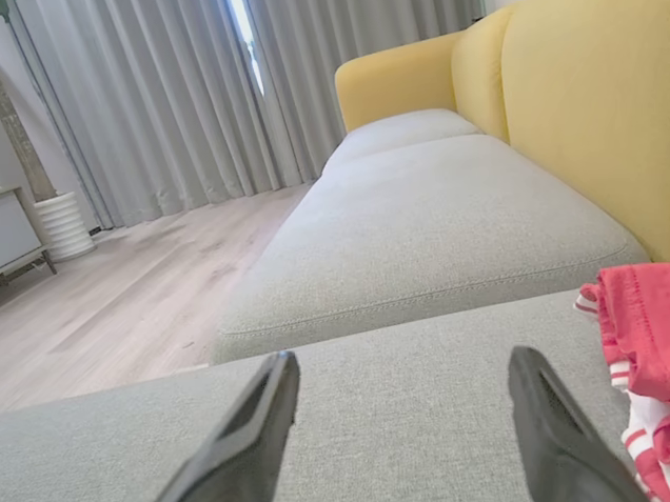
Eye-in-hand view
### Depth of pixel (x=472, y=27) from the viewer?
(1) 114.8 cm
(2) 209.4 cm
(2) 209.4 cm

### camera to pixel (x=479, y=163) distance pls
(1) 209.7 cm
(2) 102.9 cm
(2) 102.9 cm

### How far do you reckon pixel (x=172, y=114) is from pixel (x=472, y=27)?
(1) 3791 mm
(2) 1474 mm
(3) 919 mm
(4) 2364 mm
(4) 2364 mm

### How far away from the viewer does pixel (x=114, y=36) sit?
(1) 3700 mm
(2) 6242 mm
(1) 3700 mm

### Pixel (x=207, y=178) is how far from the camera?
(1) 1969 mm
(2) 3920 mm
(2) 3920 mm

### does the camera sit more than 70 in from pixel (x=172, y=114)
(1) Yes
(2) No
(1) Yes

